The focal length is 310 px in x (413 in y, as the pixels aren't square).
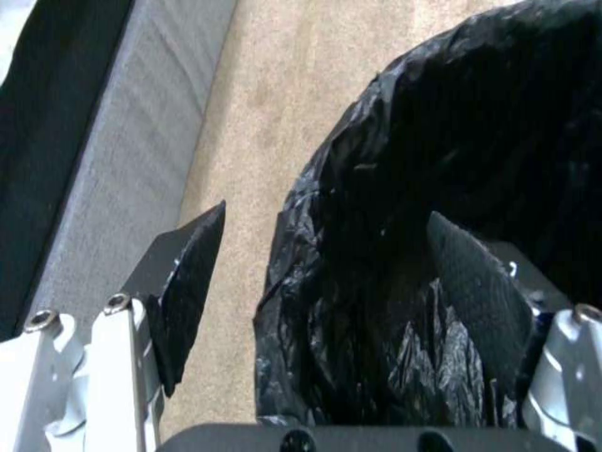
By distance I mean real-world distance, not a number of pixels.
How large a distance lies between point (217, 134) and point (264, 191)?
0.134 meters

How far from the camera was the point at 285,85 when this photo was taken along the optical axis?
0.556 meters

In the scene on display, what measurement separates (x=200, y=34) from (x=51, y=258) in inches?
14.02

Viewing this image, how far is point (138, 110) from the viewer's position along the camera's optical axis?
1.310 feet

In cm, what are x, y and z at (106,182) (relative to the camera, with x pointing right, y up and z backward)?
(-22.7, 3.7, -35.8)

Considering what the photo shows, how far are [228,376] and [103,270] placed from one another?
0.634 ft

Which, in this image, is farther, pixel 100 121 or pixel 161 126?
pixel 161 126

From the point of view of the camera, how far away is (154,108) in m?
0.428

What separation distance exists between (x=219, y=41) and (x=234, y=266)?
337mm

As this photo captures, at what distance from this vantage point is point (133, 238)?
1.328ft

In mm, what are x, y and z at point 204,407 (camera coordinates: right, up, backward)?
(-135, -194, -431)

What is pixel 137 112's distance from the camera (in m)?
0.398

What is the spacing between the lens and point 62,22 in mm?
293

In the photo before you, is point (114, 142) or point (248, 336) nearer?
point (114, 142)

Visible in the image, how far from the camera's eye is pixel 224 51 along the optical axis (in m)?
0.616

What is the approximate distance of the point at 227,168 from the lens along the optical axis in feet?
1.750

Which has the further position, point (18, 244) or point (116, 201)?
point (116, 201)
